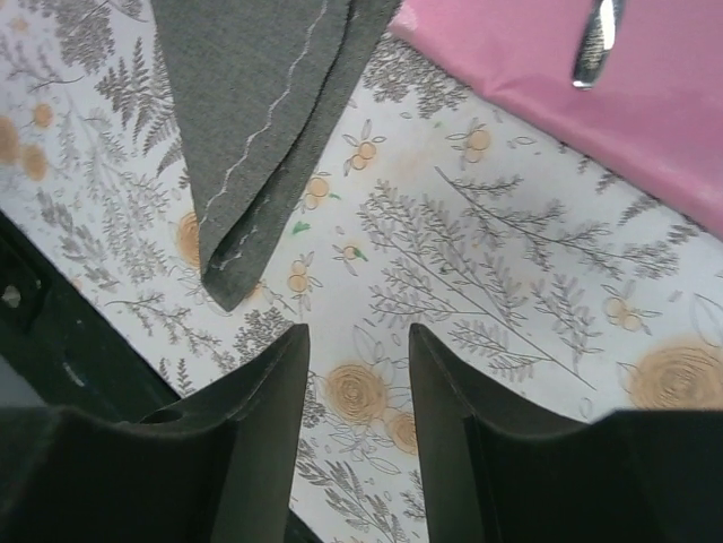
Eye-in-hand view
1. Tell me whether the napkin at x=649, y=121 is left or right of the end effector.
The side of the gripper that the napkin at x=649, y=121 is on is the right.
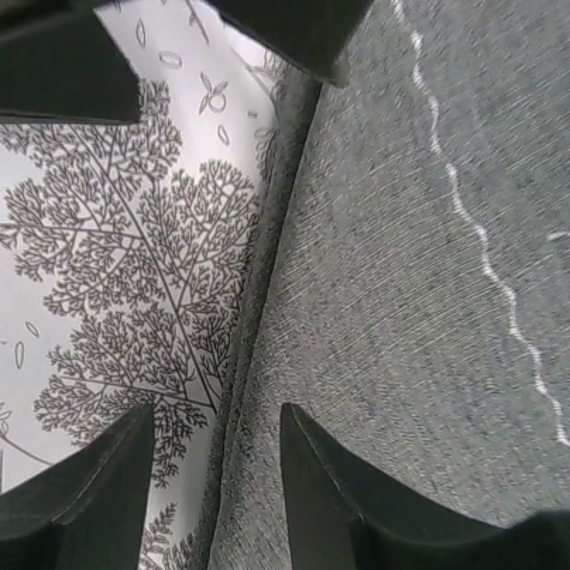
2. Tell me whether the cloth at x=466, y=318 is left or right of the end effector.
The side of the gripper that the cloth at x=466, y=318 is on is the right.
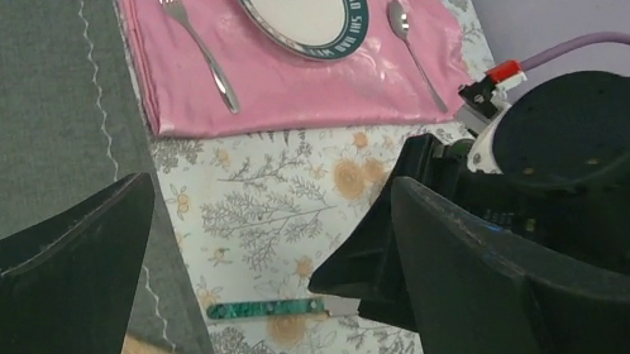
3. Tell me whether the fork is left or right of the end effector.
The side of the gripper that the fork is on is the left.
